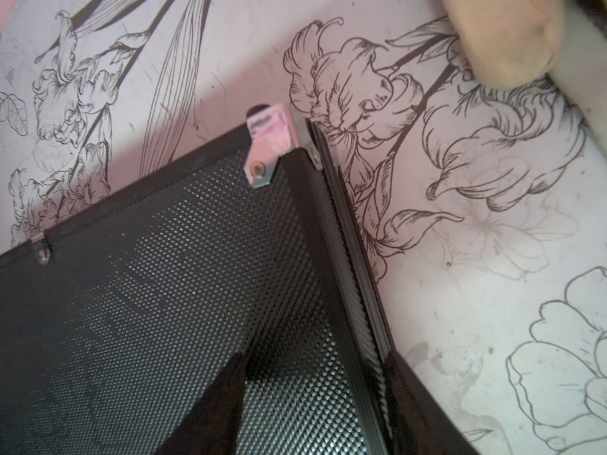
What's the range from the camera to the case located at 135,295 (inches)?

4.6 in

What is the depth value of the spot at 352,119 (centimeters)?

13.7 cm

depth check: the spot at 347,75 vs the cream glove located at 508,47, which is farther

The spot at 347,75

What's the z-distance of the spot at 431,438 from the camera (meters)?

0.061 m

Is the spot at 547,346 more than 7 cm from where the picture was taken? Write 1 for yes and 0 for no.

1

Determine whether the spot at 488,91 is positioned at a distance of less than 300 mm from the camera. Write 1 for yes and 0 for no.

1

